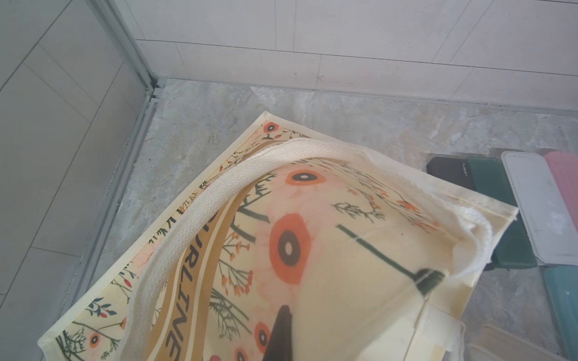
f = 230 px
Between the point at (455, 28) and the point at (146, 89), the one that lies farther from the camera is the point at (146, 89).
The range from the camera to the point at (363, 9) is 0.400 m.
Between the point at (106, 53) and the point at (136, 91), the more distant from the lens is the point at (136, 91).
